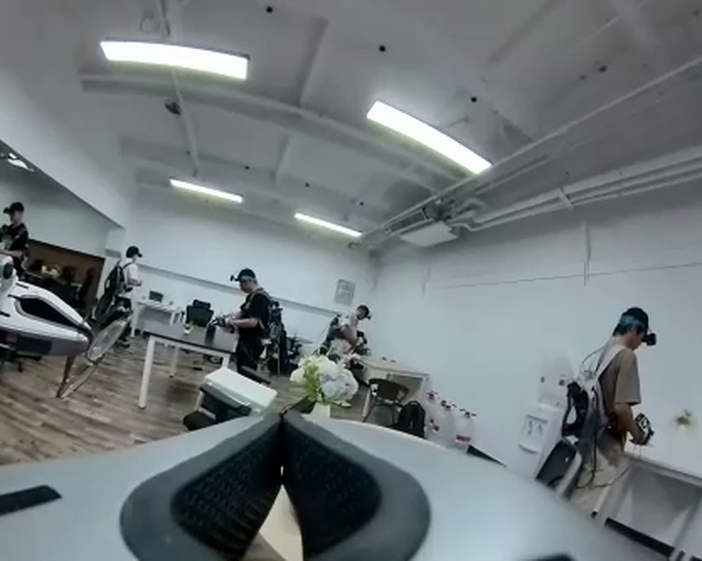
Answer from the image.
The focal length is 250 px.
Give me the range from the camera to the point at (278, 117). 2.5 m
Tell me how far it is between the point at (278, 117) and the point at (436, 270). 3.2 m
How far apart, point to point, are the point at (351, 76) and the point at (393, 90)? 0.4 m
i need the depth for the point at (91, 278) 3.1 m
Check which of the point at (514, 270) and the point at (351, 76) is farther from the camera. The point at (514, 270)
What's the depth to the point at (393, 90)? 2.3 m
